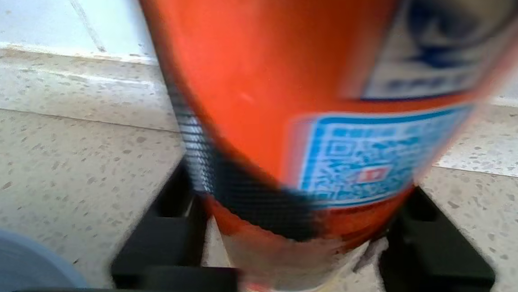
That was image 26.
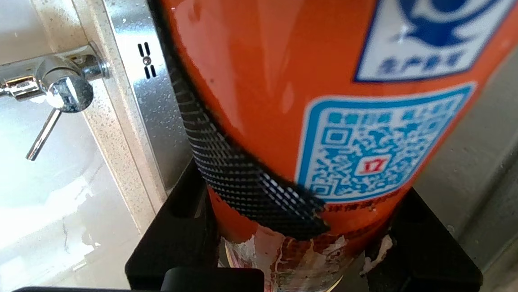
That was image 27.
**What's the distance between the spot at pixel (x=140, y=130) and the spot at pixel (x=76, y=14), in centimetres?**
Somewhere around 17.6 cm.

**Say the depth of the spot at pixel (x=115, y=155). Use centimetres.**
About 53.4 cm.

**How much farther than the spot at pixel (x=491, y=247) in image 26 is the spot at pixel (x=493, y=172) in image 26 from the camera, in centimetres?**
About 2.3 cm further away.

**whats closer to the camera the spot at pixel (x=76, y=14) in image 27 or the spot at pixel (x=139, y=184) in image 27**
The spot at pixel (x=76, y=14) in image 27 is nearer.

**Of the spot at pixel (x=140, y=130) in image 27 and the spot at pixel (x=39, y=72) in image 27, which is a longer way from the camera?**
The spot at pixel (x=140, y=130) in image 27, I'd say.

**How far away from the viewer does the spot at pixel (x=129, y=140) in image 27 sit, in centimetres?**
The camera is 50.0 cm from the spot at pixel (x=129, y=140) in image 27.

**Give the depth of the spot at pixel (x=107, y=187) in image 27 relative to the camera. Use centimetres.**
Looks like 56.2 cm.

